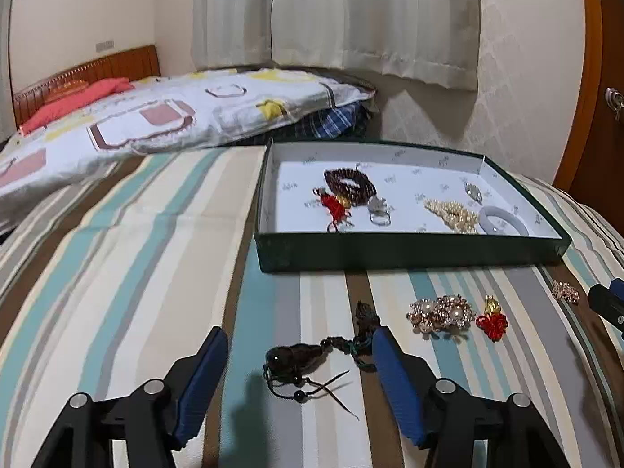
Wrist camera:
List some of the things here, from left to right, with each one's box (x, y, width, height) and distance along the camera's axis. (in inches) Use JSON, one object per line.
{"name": "red tassel charm", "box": [313, 187, 39, 45], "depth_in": 9.7}
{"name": "dark brown bead bracelet", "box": [324, 165, 52, 41], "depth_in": 10.6}
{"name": "silver brooch", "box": [366, 196, 25, 30], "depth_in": 10.3}
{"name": "silver brooch", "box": [406, 295, 69, 39], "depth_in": 6.1}
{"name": "silver brooch", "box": [464, 182, 18, 23], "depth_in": 11.8}
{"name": "red tassel charm", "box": [476, 296, 32, 47], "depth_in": 6.1}
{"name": "silver ring", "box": [478, 206, 51, 30], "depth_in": 9.7}

